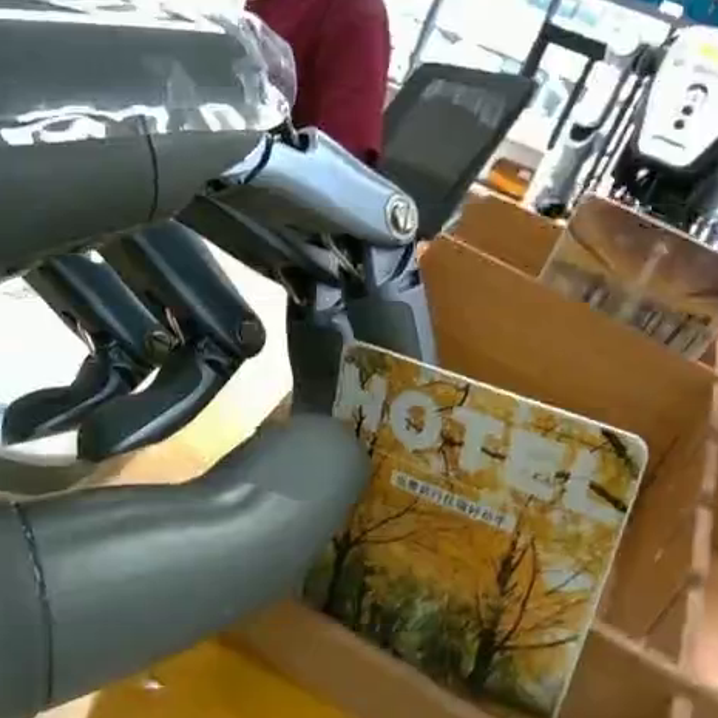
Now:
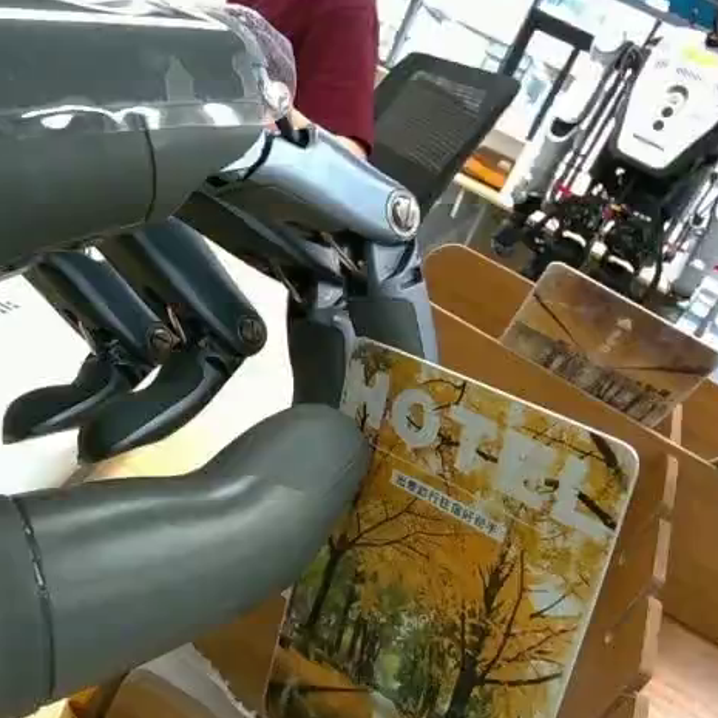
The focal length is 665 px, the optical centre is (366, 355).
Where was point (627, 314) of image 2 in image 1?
[664, 239]
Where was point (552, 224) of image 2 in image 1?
hidden
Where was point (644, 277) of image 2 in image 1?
hidden
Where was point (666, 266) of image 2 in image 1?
hidden
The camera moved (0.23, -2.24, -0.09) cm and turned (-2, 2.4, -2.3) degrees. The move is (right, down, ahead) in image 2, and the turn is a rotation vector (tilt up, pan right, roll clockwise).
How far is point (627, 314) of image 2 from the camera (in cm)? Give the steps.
In image 1: (664, 239)
Lens distortion: small
Corrected for the turn = (664, 239) rotated by (2, -2.4, 2.3) degrees = (638, 229)
Parallax in y = 229 - 314 = -85 px
Pixels from centre = 229 - 355 = -126 px
Depth = (focal length * move down - pixels from centre * move ahead) / parallax = (665 * (-2.24) - (-126) * (-0.09)) / (-85) = (-1489.6 - 11.34) / (-85) = -1500.94 / (-85) = 17.7 cm
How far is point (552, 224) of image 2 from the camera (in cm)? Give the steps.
In image 1: hidden, so can't triangulate
Estimated depth ~ 175.3 cm
